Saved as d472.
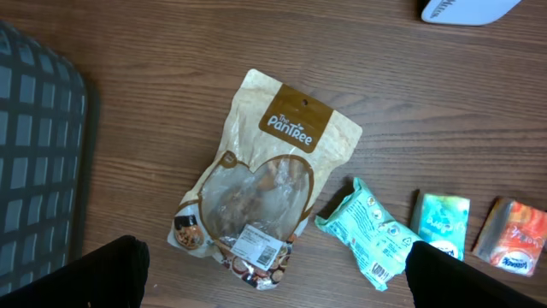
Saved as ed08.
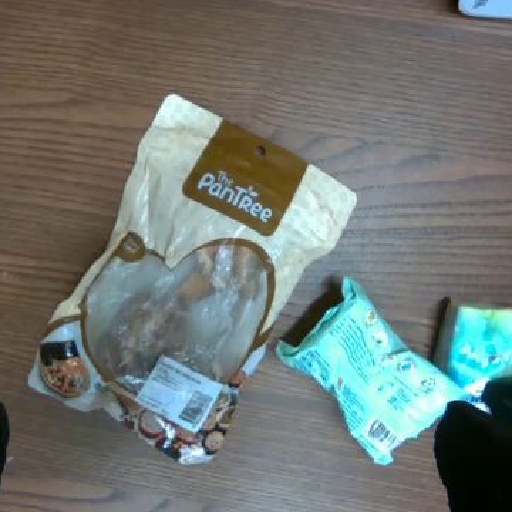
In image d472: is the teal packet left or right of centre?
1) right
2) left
1
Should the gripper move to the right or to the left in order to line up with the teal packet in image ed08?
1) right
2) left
1
